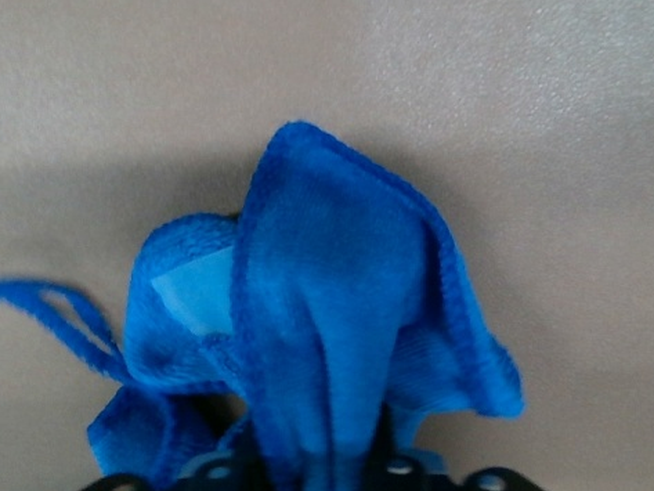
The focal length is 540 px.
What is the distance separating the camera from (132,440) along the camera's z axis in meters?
0.155

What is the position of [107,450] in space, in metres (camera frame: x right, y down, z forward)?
(-0.062, 0.058, 0.155)

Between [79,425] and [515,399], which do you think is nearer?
[515,399]

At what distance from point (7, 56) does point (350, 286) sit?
114mm

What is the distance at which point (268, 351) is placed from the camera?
117 millimetres

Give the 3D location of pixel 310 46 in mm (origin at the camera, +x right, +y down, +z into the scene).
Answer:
(-4, -51, 136)

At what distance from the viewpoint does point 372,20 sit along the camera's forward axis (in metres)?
0.133

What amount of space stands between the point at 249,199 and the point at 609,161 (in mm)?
92

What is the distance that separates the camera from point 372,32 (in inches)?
5.25

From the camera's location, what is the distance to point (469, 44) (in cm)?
13.1

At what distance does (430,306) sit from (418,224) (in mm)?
21

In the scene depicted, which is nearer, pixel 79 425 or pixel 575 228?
pixel 575 228

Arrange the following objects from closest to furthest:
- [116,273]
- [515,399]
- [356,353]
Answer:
1. [356,353]
2. [515,399]
3. [116,273]

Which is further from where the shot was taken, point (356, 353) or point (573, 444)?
point (573, 444)

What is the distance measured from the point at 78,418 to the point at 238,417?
0.050m

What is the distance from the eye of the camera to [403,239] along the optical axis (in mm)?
123

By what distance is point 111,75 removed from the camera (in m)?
0.145

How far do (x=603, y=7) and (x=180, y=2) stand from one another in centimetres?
10.6

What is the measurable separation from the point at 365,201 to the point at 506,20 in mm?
58

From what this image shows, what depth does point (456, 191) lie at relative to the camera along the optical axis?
0.458ft

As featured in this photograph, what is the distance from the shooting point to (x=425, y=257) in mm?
126

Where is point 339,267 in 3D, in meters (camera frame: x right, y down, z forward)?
(0.003, 0.005, 0.116)

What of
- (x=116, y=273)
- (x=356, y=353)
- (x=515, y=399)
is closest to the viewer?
(x=356, y=353)
